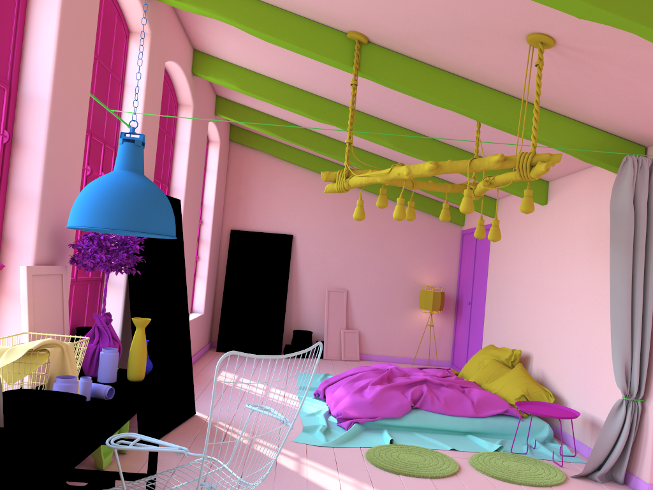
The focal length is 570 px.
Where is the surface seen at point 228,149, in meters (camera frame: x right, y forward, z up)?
(-1.81, 10.45, 1.88)

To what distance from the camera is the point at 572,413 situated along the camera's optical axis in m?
5.52

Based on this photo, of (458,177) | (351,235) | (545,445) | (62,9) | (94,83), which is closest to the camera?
(62,9)

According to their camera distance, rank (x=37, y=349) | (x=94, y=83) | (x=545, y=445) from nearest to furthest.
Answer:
1. (x=37, y=349)
2. (x=94, y=83)
3. (x=545, y=445)

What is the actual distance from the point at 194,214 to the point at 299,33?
358 cm

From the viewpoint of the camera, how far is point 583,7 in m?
2.95

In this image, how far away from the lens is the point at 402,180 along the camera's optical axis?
492 centimetres

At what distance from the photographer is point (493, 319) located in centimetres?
851

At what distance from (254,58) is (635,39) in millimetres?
4069

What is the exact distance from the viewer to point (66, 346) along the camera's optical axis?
2743 millimetres

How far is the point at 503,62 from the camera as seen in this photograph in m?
4.42

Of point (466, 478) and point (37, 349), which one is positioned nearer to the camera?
point (37, 349)

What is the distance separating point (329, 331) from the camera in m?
10.3

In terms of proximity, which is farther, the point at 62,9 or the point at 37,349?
the point at 62,9

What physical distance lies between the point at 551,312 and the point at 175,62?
508 cm

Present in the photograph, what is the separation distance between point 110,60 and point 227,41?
1741mm

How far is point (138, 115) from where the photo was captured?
16.7ft

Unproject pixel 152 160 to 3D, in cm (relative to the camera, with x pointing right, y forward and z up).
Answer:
(-169, 549, 88)

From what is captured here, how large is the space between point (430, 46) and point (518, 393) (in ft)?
12.6

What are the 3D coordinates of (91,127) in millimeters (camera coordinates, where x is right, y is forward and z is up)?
(-1854, 4462, 980)

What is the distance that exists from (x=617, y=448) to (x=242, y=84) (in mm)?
5474

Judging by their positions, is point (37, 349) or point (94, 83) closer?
point (37, 349)

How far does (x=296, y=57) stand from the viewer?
5.90 m
